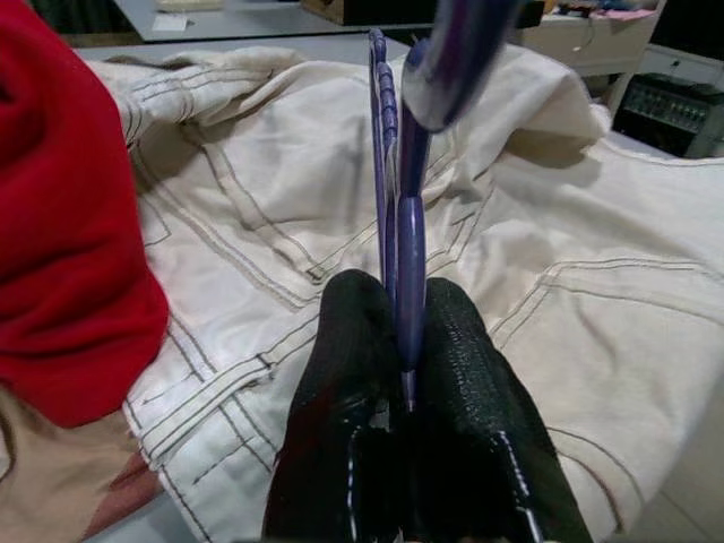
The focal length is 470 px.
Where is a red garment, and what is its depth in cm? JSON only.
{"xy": [84, 310], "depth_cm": 16.7}
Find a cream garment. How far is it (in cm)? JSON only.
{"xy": [582, 248], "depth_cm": 27.1}
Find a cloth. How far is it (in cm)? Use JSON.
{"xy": [74, 481], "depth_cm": 15.3}
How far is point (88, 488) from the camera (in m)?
0.153
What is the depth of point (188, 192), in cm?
26.2
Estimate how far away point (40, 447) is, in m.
0.159
